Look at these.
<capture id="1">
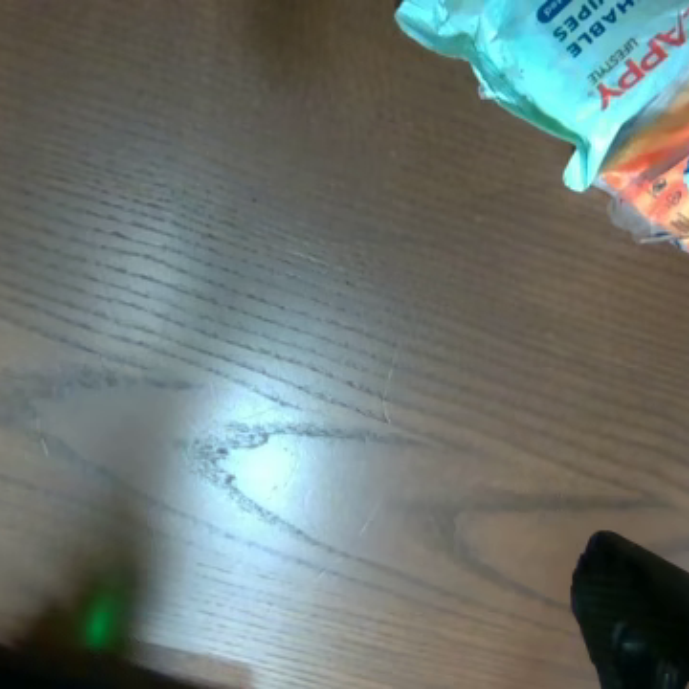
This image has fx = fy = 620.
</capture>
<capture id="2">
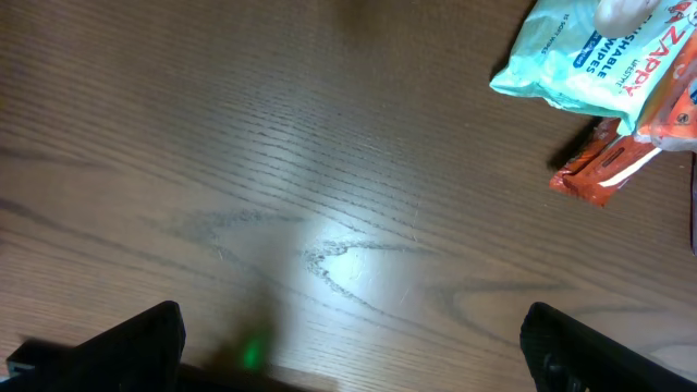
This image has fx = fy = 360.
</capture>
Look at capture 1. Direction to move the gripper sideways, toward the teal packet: right.
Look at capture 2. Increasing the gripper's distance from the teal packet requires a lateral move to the left.
